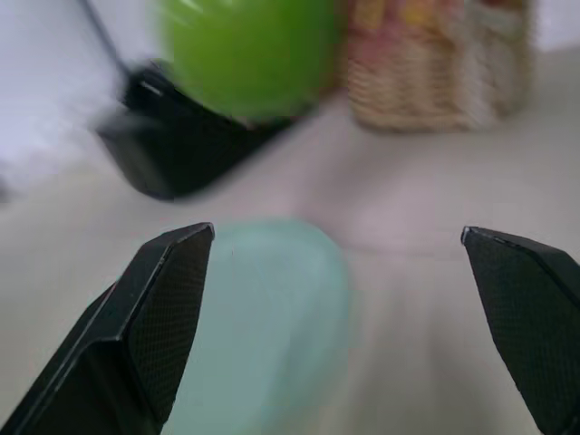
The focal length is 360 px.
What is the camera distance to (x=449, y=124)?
1.166ft

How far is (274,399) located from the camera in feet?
0.59

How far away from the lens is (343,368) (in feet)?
0.61

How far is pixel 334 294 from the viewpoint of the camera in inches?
8.76

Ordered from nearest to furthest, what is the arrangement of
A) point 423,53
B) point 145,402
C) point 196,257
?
1. point 145,402
2. point 196,257
3. point 423,53

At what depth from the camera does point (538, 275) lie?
71mm

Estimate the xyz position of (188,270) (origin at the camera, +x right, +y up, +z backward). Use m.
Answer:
(-0.022, -0.012, -0.081)

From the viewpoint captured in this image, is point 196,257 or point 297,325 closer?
point 196,257

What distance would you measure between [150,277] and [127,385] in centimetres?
1.8

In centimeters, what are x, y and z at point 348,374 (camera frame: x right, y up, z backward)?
(3.2, -8.1, -18.3)

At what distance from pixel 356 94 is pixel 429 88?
71mm

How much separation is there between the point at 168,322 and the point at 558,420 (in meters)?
0.07

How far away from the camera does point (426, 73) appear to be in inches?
13.24

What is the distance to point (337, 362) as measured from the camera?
0.19m

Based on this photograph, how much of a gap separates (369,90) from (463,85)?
0.09 metres

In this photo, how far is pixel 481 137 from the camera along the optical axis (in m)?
0.32

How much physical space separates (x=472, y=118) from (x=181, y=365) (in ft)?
1.20

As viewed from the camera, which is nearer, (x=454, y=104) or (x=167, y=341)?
(x=167, y=341)

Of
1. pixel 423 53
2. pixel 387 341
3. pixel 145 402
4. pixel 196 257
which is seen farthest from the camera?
pixel 423 53

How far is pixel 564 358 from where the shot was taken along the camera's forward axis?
63 millimetres

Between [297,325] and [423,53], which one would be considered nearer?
[297,325]

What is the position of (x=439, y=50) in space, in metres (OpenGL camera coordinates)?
(0.139, 0.151, -0.321)
